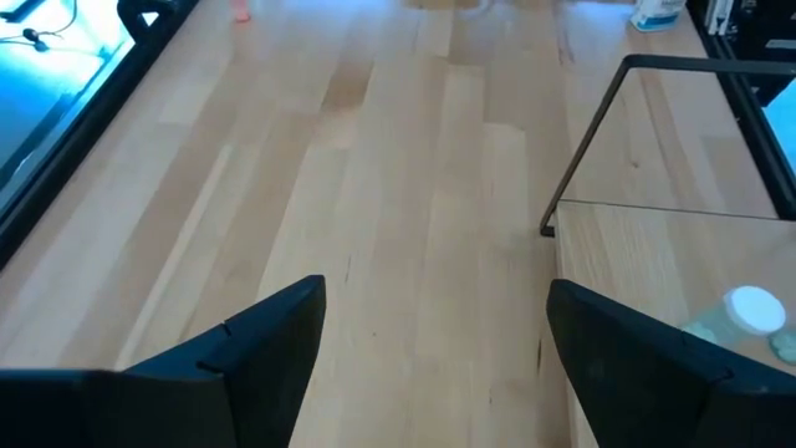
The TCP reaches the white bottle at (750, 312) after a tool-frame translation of 18 cm right, 6 cm down and 9 cm forward.
